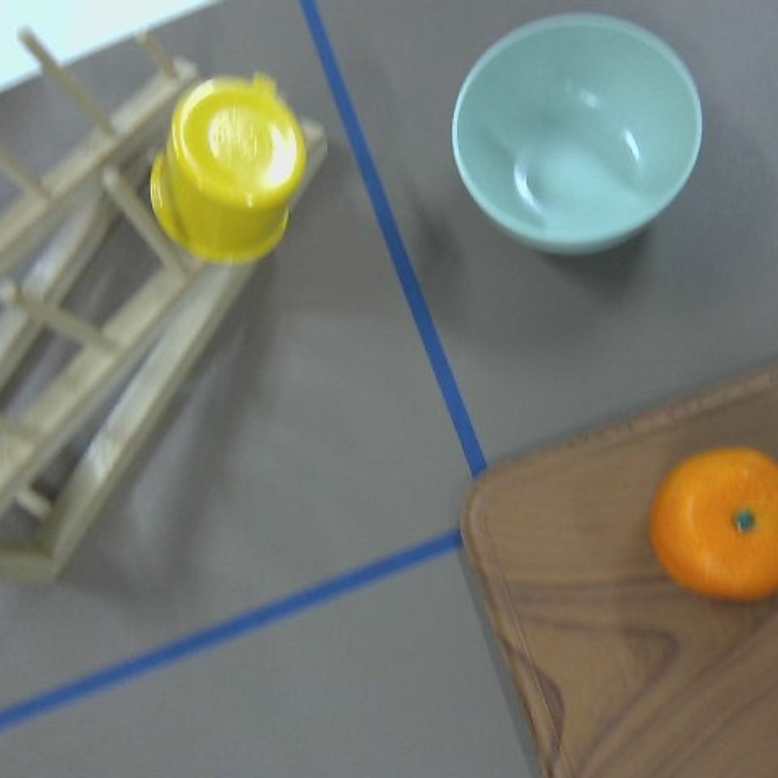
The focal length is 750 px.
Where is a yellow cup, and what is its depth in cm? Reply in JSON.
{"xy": [235, 162], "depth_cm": 37.3}
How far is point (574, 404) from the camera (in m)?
0.43
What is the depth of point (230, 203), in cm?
37.1
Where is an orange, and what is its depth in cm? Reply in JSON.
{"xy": [731, 522], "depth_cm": 34.6}
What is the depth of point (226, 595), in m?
0.43
